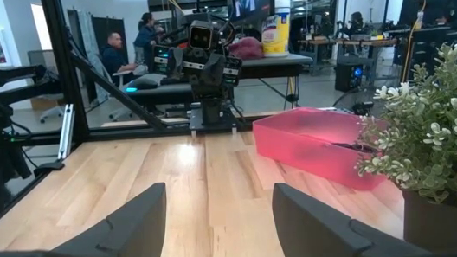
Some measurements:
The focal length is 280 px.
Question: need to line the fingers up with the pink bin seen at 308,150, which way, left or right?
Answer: right

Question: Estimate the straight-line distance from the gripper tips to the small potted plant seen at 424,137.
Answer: 23.0cm

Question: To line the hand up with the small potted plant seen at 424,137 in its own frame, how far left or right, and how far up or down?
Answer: right by 18.7cm; down by 2.0cm

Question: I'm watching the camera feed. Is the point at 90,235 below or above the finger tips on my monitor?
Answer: below

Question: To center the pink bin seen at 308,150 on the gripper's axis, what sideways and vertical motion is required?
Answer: right by 18.7cm; down by 12.3cm

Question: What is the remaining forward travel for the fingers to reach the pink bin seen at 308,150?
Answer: 36.4cm

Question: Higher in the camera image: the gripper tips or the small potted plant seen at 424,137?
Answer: the small potted plant seen at 424,137

